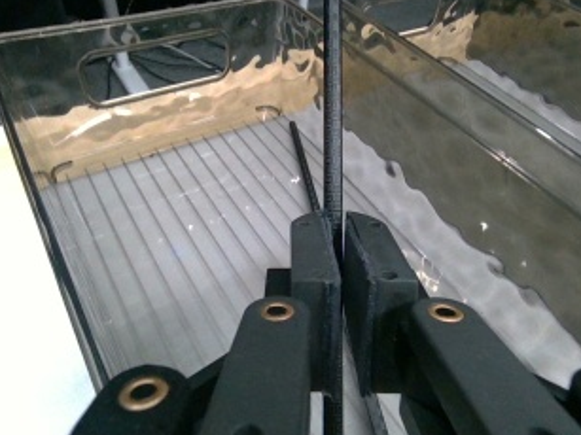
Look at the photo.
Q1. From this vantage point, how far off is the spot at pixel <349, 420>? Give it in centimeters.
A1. 15.8 cm from the camera.

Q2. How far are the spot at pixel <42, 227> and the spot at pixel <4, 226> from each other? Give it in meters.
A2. My estimate is 0.123 m.

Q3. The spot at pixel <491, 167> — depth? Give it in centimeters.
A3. Close to 16.1 cm.

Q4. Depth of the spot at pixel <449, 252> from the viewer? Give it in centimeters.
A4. Depth: 19.8 cm.

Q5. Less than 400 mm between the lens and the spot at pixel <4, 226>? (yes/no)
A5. Yes.

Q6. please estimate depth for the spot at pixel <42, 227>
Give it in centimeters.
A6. Estimated at 11.5 cm.

